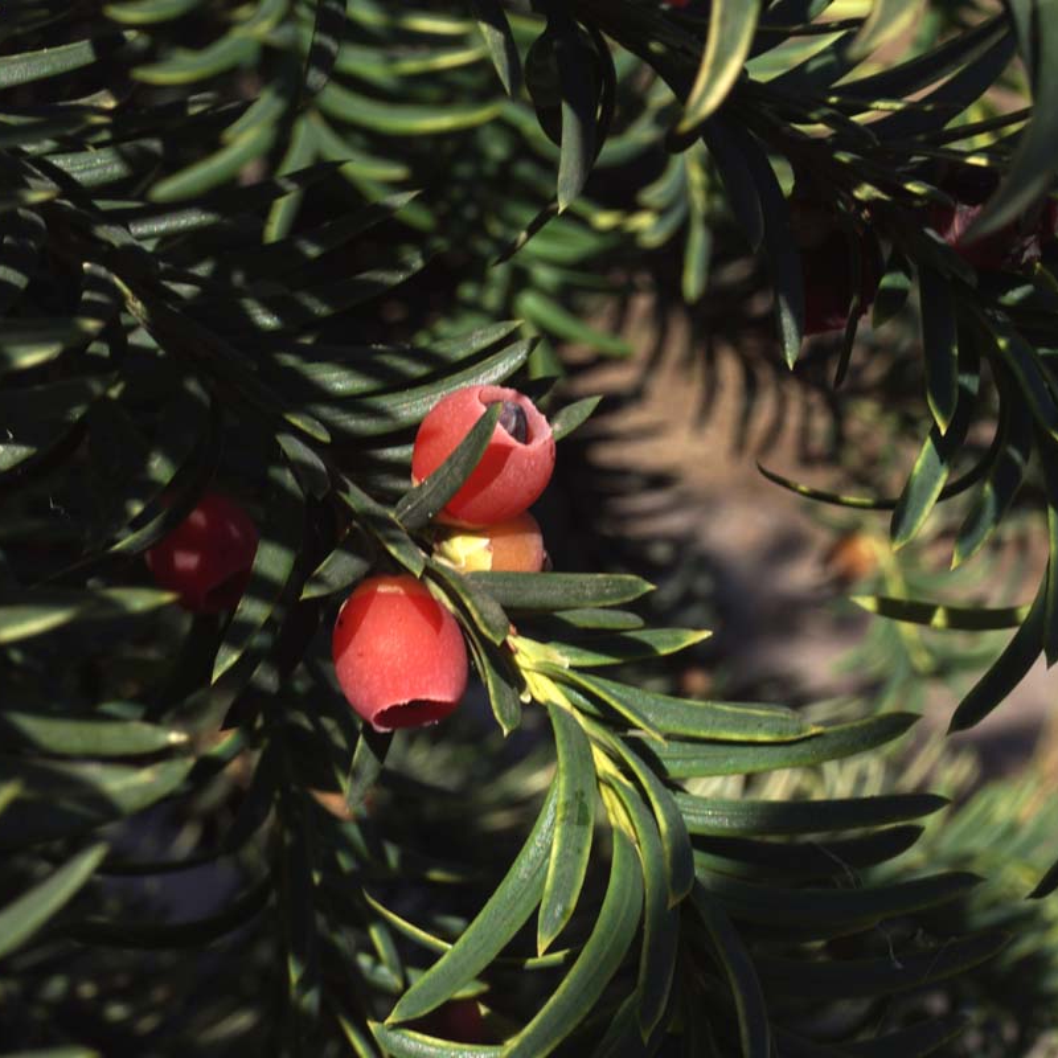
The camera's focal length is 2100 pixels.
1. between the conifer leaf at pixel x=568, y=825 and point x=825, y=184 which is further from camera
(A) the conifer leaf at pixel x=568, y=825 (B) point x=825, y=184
(B)
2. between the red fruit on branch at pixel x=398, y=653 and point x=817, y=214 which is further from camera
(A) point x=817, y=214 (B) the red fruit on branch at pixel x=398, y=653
(A)
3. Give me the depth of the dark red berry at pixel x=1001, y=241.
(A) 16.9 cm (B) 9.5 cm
(A)
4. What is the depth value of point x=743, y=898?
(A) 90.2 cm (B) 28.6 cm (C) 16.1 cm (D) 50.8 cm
(C)
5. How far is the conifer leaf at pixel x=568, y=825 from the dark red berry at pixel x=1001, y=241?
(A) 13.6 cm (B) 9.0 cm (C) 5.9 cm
(C)
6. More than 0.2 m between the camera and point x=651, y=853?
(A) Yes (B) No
(B)
